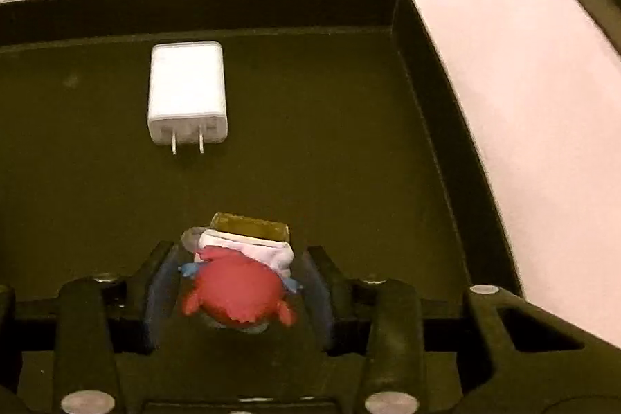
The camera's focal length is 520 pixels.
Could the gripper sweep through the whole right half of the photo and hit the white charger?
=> no
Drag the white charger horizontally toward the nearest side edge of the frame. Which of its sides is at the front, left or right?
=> left
